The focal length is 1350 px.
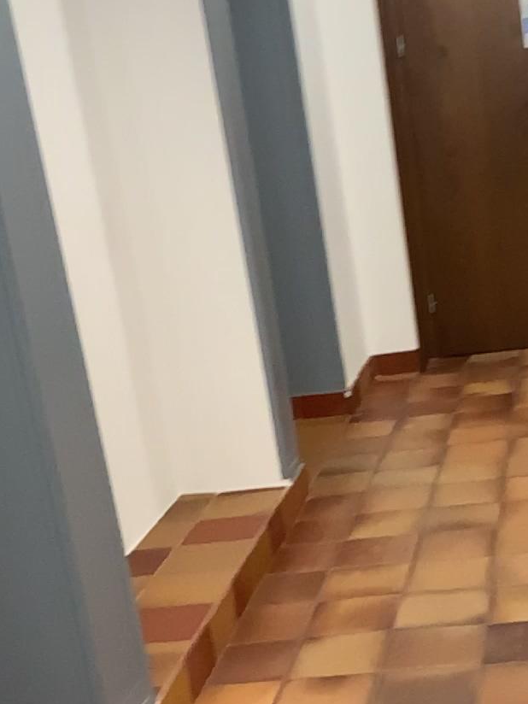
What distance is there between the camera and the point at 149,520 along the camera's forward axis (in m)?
4.48

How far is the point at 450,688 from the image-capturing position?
3.12 meters

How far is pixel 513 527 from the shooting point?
13.5 feet

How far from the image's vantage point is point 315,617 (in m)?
3.66

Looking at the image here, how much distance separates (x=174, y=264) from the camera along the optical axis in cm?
454

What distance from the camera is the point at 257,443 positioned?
4.64 m

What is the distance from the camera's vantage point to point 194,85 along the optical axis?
4375mm

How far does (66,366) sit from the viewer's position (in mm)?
2806
